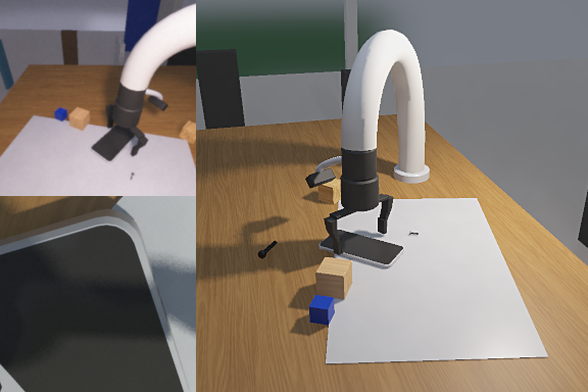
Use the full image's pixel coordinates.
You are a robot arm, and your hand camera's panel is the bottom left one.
Tell me how far into the scene the phone at column 81, row 334 sits, measured from the camera. Use cm. Digits only.
12.2

What's the z-distance of the point at column 101, row 304 from the camera? Use cm. Digits only.
11.2

Please tell me the depth of the point at column 103, row 310 as seen from the camera. Use cm. Digits only.
11.4

Please tell me whether the point at column 167, row 259 or the point at column 28, row 386 is farther from the camera.
point at column 28, row 386

Could you estimate how far the point at column 172, row 285 is from the camera? Use cm. Digits only.
11.4

